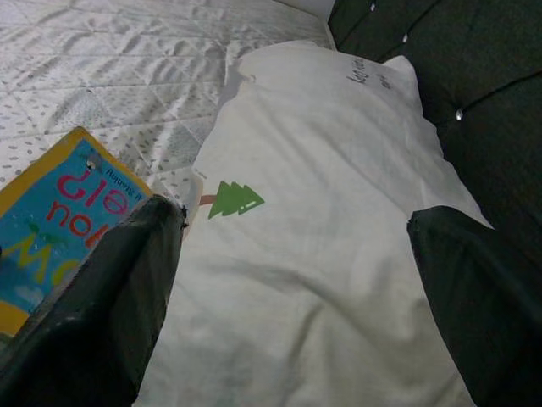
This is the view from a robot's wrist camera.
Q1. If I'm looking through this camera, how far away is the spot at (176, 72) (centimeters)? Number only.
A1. 66.7

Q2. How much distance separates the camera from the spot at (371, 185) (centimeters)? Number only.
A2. 28.5

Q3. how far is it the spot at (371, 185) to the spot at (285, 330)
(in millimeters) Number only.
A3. 134

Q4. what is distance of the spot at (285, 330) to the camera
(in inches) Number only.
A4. 9.1

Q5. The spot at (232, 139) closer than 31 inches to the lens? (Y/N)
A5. Y

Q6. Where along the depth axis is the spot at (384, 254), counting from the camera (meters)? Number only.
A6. 0.242

